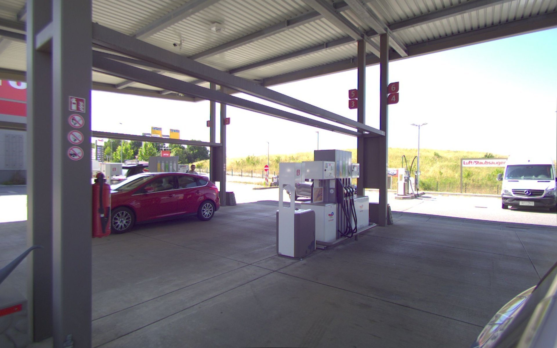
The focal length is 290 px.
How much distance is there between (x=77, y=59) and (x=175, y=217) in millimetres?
6450

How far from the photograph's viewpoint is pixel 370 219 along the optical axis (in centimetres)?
837

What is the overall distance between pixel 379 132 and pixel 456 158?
5217 centimetres

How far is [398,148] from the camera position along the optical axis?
65.8m

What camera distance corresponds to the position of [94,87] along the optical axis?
2.23 m

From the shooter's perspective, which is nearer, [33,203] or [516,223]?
[516,223]

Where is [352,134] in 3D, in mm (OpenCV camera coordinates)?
(2256, -1013, 8417)

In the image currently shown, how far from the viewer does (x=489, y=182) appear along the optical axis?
38.3 m

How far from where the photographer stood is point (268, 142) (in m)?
34.3

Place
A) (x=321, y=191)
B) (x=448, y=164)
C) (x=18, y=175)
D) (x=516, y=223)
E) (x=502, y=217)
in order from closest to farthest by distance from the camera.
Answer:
(x=321, y=191) < (x=516, y=223) < (x=502, y=217) < (x=18, y=175) < (x=448, y=164)

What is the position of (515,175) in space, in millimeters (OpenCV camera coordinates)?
(11525, 244, 13796)

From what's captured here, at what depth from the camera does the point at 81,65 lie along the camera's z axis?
2.12 m

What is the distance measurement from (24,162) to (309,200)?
26292 millimetres

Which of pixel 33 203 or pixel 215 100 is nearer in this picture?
pixel 215 100

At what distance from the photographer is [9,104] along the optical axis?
72.0ft

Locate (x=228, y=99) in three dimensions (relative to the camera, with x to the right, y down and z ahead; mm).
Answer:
(-688, -1020, 4278)

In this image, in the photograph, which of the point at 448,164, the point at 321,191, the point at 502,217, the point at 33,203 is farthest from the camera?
the point at 448,164

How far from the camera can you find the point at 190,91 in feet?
12.5

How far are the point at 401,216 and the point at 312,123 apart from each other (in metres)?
6.11

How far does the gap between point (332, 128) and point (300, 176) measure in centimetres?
247

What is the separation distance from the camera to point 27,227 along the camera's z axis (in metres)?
7.32

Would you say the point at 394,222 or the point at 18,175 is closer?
the point at 394,222

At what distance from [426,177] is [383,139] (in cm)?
3722
